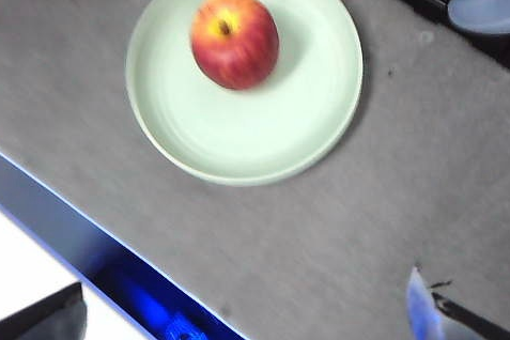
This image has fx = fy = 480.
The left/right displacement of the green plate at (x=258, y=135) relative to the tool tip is 0.7 cm right.
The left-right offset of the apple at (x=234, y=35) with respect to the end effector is 1.2 cm left.
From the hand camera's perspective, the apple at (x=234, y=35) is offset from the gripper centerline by 5.8 cm up.
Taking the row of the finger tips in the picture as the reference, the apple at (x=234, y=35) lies above it.
